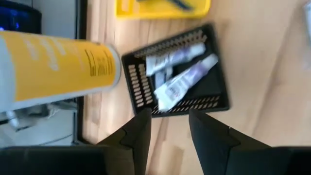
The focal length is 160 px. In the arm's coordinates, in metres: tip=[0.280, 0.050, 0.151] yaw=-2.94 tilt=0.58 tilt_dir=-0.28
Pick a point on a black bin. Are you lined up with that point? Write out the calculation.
Black bin: pixel (139, 82)
Spot straight below the gripper: (214, 92)
Offset right in the picture ≈ -0.125 m
Offset up in the picture ≈ 0.013 m
Picture right, in the arm's axes = (cos(yaw), sin(yaw)) = (cos(-2.94), sin(-2.94)) = (-0.980, -0.200)
Picture up, in the arm's axes = (-sin(yaw), cos(yaw)) = (0.200, -0.980)
Move = offset right × picture right + offset up × picture up = -0.125 × (-0.980, -0.200) + 0.013 × (0.200, -0.980) = (0.125, 0.012) m
New position = tip + move = (0.280, 0.050) + (0.125, 0.012) = (0.405, 0.062) m
Distance to move = √(0.125² + 0.012²) = 0.126 m
Lined up (within 0.02 m)? 0.126 ≥ 0.02, so no
